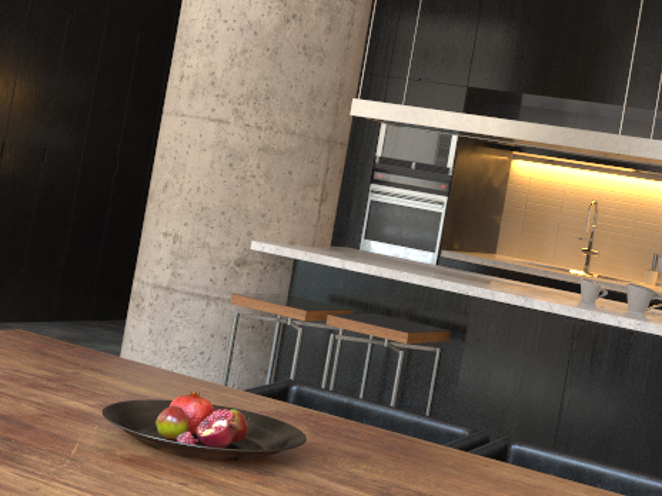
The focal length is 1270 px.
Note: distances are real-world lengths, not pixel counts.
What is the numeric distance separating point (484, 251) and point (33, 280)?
3397 mm

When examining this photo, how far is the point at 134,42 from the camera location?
9402 mm

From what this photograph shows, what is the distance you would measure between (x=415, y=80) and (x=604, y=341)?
4101mm

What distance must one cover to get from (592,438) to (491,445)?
249 cm

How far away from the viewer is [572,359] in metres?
5.84

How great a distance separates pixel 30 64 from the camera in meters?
8.61

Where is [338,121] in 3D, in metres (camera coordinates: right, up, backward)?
(0.05, 0.71, -7.15)

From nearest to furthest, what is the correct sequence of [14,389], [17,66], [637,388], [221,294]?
[14,389] → [637,388] → [221,294] → [17,66]

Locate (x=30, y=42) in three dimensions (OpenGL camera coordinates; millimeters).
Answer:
(-1993, 1378, -8562)

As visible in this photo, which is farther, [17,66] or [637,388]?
[17,66]

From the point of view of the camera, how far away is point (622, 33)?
8.60 m

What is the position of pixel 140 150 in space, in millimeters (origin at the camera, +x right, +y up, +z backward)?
(-1429, 742, -9679)

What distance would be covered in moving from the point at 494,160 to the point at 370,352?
3.68 metres

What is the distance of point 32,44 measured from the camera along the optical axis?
8.58 metres

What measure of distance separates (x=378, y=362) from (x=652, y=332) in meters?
1.65

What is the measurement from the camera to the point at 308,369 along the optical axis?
698cm

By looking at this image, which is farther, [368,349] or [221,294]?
[221,294]

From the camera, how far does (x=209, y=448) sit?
2.56 meters

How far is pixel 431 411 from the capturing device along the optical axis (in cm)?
658

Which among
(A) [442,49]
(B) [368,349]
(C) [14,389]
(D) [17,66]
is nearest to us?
(C) [14,389]

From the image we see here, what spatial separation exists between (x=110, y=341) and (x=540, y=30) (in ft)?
12.1

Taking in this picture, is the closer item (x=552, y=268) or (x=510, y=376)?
(x=510, y=376)

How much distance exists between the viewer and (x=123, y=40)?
9305mm
